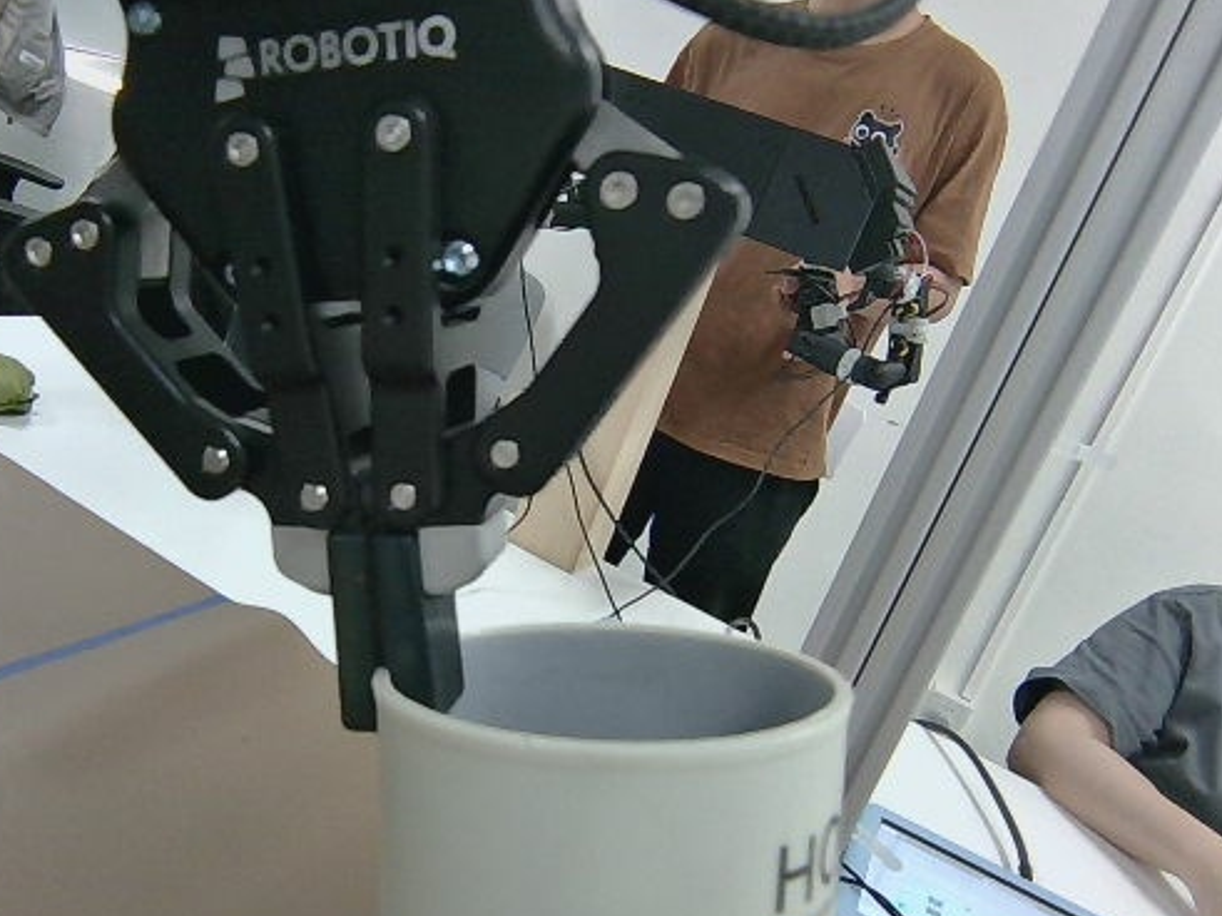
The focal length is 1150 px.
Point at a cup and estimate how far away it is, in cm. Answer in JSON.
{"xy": [611, 842], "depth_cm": 15.4}
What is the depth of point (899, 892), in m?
0.88
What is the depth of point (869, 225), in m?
1.16
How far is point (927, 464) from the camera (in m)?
0.55
